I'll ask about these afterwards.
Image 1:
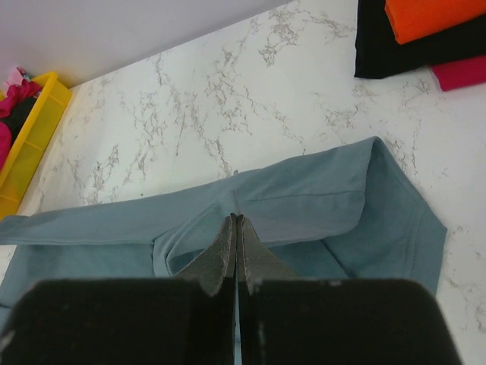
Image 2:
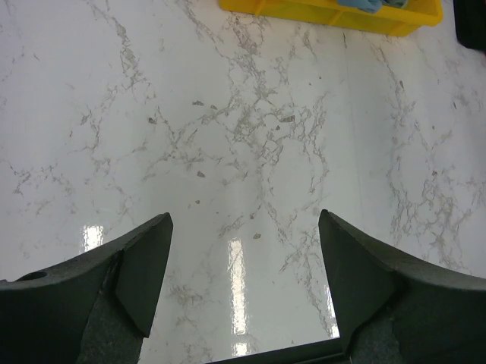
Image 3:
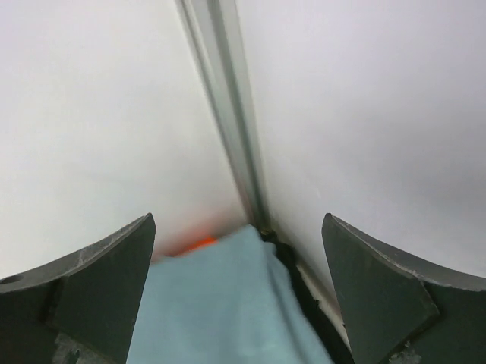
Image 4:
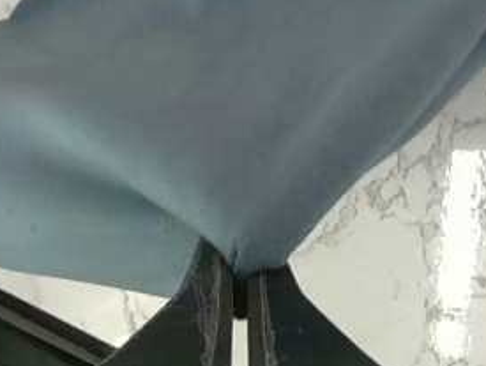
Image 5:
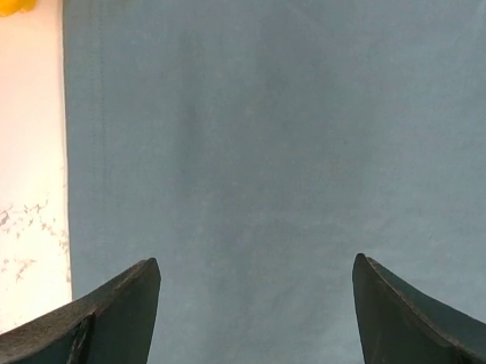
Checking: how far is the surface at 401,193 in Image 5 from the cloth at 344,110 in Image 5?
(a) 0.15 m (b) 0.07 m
b
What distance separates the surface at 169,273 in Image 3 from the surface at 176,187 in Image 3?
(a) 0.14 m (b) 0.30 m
a
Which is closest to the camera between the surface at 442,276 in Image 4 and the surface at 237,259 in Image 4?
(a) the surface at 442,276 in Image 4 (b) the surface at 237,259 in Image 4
b
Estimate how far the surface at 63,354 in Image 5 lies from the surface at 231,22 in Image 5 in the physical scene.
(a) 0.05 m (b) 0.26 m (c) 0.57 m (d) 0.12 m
b
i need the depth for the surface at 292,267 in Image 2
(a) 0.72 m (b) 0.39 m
b
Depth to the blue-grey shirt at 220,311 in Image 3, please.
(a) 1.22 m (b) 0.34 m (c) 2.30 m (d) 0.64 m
b
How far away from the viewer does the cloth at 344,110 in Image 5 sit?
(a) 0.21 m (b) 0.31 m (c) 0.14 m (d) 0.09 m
b
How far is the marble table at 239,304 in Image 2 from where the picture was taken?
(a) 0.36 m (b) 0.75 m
a
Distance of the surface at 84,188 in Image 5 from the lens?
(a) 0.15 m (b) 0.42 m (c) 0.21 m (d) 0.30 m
d
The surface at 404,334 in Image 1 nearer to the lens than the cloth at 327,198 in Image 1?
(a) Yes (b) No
a
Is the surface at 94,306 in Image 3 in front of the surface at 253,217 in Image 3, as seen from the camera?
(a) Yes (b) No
a
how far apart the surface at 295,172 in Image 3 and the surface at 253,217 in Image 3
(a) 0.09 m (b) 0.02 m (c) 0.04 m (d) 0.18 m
d
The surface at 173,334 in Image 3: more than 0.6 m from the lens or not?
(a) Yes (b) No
b
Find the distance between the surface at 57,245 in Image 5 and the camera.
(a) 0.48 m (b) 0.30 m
b
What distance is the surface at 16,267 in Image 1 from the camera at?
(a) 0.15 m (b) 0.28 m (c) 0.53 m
c
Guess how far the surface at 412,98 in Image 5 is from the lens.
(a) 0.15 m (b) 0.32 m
b
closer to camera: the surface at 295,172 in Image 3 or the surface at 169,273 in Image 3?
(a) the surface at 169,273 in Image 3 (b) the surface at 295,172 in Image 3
b
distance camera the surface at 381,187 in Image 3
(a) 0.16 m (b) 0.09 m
a
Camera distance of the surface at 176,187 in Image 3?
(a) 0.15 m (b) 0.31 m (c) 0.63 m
b
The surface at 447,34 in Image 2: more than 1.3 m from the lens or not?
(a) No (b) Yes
a
